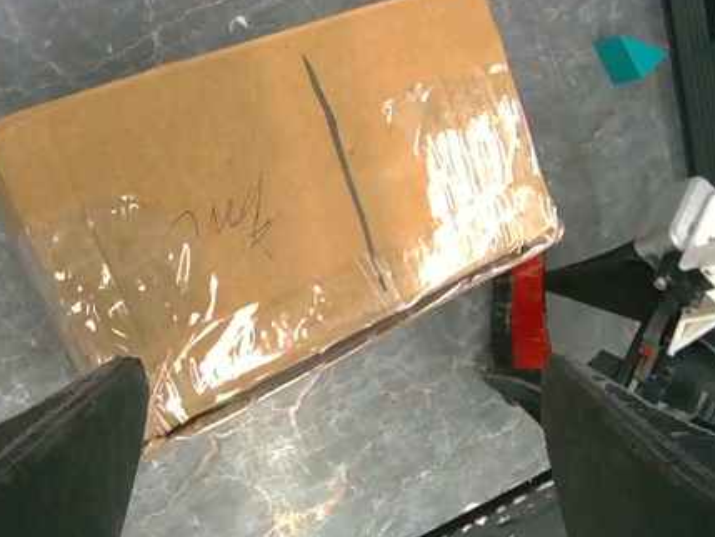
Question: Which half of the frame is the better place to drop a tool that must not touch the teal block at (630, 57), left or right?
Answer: left

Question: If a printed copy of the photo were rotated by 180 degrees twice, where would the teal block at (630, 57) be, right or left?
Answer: right

